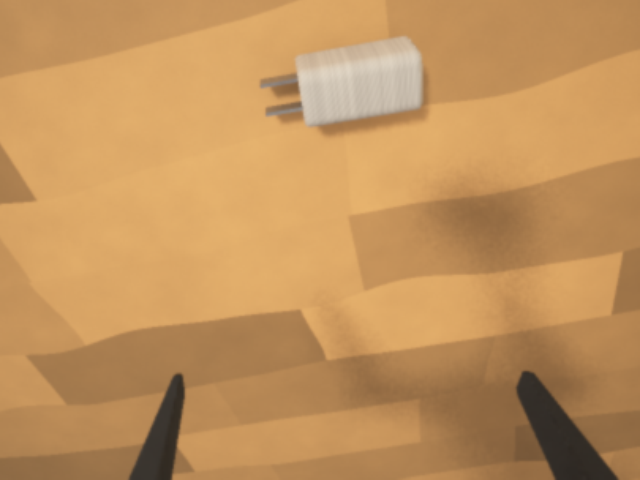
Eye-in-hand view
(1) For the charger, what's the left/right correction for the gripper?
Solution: right by 1.0 cm
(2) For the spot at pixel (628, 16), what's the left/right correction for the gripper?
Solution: right by 12.4 cm
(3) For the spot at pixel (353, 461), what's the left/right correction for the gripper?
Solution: right by 4.2 cm
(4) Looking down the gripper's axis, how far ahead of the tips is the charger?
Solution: 9.6 cm
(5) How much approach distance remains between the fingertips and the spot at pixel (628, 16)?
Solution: 12.3 cm
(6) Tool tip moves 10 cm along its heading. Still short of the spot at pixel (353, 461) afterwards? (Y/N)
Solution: Y
